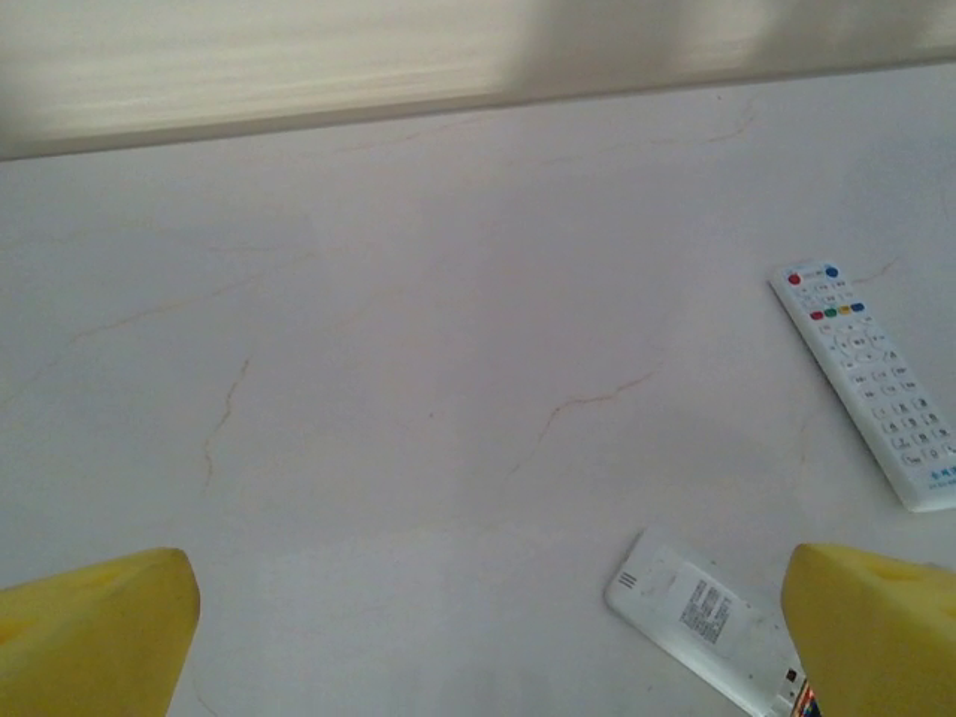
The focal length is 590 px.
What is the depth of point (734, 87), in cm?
54.3
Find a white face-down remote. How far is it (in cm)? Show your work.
Position in the image: (722, 628)
Opposite edges: (686, 664), (742, 589)
Apparent size = √((742 - 686)² + (664 - 589)²) = 94 px
Real size ≈ 5.0 cm
Depth = focal length · real size / apparent size = 590 · 5.0 / 94 = 31.4 cm
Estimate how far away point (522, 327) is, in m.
0.413
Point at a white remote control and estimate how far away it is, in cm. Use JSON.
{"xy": [907, 433], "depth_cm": 35.4}
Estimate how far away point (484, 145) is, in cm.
49.8
